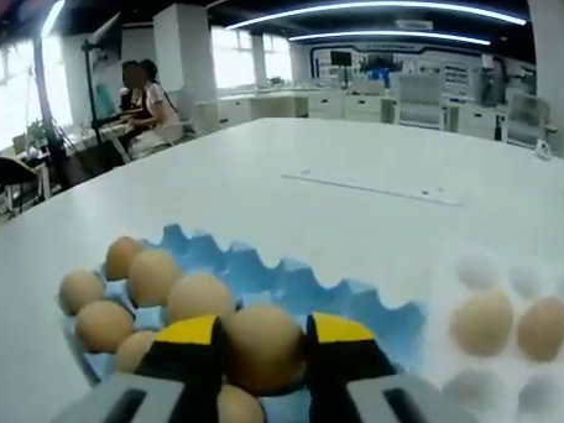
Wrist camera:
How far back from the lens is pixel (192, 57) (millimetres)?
approx. 3516 mm

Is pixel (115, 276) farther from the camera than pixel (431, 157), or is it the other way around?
pixel (431, 157)

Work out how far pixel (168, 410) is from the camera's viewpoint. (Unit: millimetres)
approx. 46 mm

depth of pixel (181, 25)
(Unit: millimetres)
approx. 3108 mm

